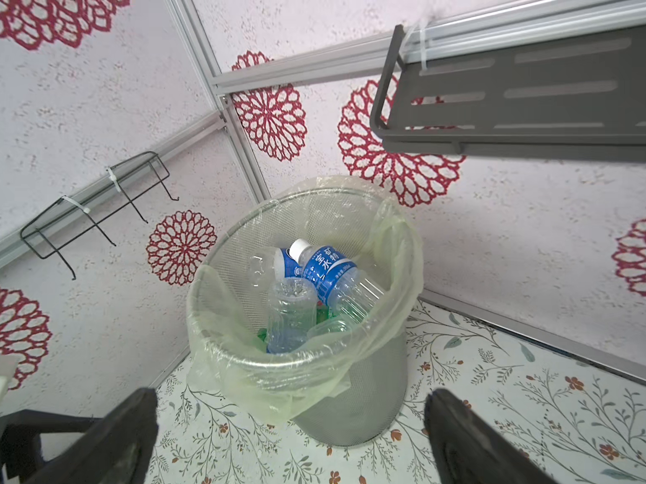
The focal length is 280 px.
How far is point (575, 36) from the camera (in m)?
0.245
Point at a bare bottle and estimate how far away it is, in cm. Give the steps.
Pixel: (287, 312)
Edges: (268, 314), (317, 317)
Apparent span = √((317 − 268)² + (317 − 314)²) = 49 px
Actual span ≈ 6.0 cm
Distance = focal length × actual span / apparent span = 280 × 6.0 / 49 = 34.3 cm
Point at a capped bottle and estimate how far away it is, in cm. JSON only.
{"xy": [332, 271], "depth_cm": 36.1}
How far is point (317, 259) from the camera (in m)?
0.377
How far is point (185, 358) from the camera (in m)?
0.655
